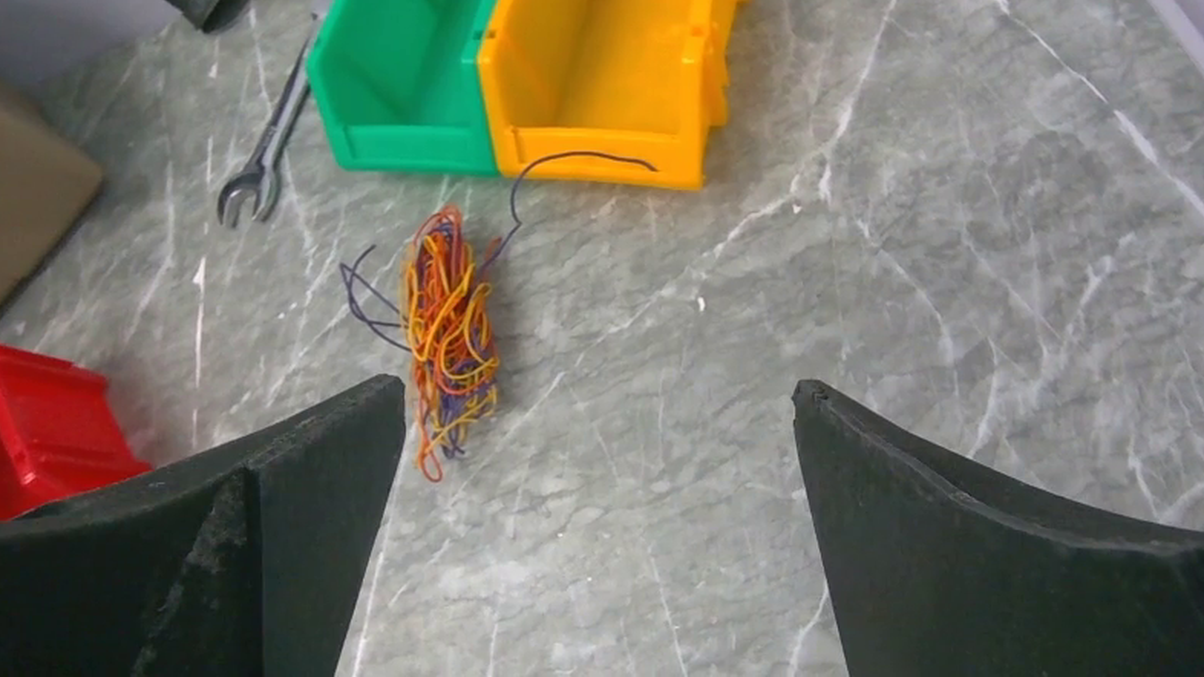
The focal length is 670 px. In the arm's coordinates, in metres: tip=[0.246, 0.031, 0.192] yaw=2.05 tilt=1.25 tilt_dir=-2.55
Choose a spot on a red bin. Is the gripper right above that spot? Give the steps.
Red bin: pixel (42, 443)
Spot straight below the gripper: (733, 480)
Offset right in the picture ≈ -0.370 m
Offset up in the picture ≈ 0.023 m
Picture right, in the arm's axes = (cos(yaw), sin(yaw)) = (cos(2.05), sin(2.05)) = (-0.461, 0.887)
Picture up, in the arm's axes = (-sin(yaw), cos(yaw)) = (-0.887, -0.461)
Move = offset right × picture right + offset up × picture up = -0.370 × (-0.461, 0.887) + 0.023 × (-0.887, -0.461) = (0.150, -0.339) m
New position = tip + move = (0.246, 0.031) + (0.150, -0.339) = (0.396, -0.308) m
Length of the move = √(0.150² + (-0.339)²) = 0.371 m
Lined up (within 0.02 m)? 0.371 ≥ 0.02, so no
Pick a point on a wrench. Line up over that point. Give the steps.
Wrench: pixel (253, 183)
Spot straight below the gripper: (733, 480)
Offset right in the picture ≈ -0.336 m
Offset up in the picture ≈ 0.221 m
Picture right, in the arm's axes = (cos(yaw), sin(yaw)) = (cos(2.05), sin(2.05)) = (-0.461, 0.887)
Picture up, in the arm's axes = (-sin(yaw), cos(yaw)) = (-0.887, -0.461)
Move = offset right × picture right + offset up × picture up = -0.336 × (-0.461, 0.887) + 0.221 × (-0.887, -0.461) = (-0.041, -0.400) m
New position = tip + move = (0.246, 0.031) + (-0.041, -0.400) = (0.205, -0.369) m
Length of the move = √((-0.041)² + (-0.400)²) = 0.402 m
Lined up already (within 0.02 m)? 0.402 ≥ 0.02, so no
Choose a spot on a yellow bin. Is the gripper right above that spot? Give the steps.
Yellow bin: pixel (601, 57)
Spot straight below the gripper: (733, 480)
Offset right in the picture ≈ -0.068 m
Offset up in the picture ≈ 0.265 m
Picture right, in the arm's axes = (cos(yaw), sin(yaw)) = (cos(2.05), sin(2.05)) = (-0.461, 0.887)
Picture up, in the arm's axes = (-sin(yaw), cos(yaw)) = (-0.887, -0.461)
Move = offset right × picture right + offset up × picture up = -0.068 × (-0.461, 0.887) + 0.265 × (-0.887, -0.461) = (-0.204, -0.182) m
New position = tip + move = (0.246, 0.031) + (-0.204, -0.182) = (0.042, -0.151) m
Length of the move = √((-0.204)² + (-0.182)²) = 0.273 m
Lined up (within 0.02 m)? 0.273 ≥ 0.02, so no
